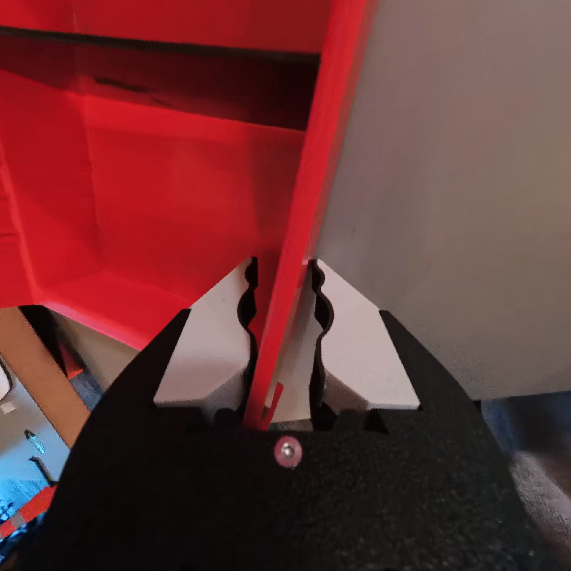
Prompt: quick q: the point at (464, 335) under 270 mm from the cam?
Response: Yes.

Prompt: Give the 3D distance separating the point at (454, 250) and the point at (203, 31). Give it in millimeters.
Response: Approximately 182 mm.

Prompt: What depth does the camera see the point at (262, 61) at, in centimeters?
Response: Approximately 8.1 cm.

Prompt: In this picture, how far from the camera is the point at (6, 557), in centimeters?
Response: Approximately 223.4 cm.

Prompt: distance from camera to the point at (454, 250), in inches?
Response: Approximately 5.0 in.

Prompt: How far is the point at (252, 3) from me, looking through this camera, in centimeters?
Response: Approximately 12.2 cm.

